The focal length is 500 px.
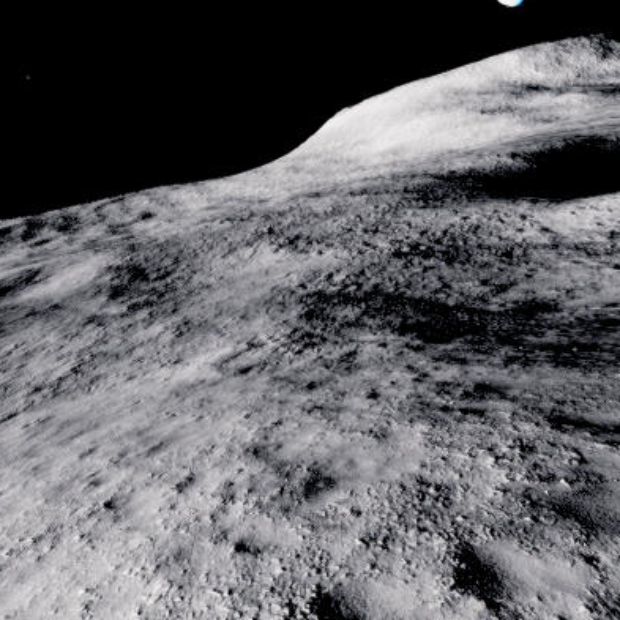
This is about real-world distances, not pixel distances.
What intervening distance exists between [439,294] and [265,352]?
12387 mm

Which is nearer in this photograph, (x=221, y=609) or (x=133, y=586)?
(x=221, y=609)

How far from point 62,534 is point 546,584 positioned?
525 cm

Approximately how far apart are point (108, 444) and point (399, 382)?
6118 millimetres

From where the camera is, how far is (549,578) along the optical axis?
12.6 ft

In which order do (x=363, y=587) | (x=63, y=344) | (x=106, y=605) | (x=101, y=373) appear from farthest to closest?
(x=63, y=344) > (x=101, y=373) > (x=106, y=605) > (x=363, y=587)

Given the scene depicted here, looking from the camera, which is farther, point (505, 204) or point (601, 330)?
point (505, 204)

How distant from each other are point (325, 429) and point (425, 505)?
3.14m

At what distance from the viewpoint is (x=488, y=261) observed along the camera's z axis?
36158 millimetres

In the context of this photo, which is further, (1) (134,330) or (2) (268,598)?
(1) (134,330)

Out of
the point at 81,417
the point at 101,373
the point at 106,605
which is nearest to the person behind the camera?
the point at 106,605

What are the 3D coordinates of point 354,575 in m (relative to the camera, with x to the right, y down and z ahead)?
(0.29, 2.00, 4.14)

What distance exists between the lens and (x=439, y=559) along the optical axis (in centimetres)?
418

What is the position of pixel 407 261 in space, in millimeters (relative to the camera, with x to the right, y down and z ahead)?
(7123, -3855, 39785)

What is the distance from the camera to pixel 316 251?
1993 inches

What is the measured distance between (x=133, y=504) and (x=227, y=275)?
4173 cm

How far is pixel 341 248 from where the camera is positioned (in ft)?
163

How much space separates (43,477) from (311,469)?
18.2ft

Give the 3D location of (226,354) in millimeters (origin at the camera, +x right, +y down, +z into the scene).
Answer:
(-3479, 1747, 20328)

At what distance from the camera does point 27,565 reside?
5518 millimetres

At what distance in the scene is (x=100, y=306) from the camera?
139 feet

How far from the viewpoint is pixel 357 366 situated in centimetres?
1363

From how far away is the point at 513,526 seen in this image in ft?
14.8
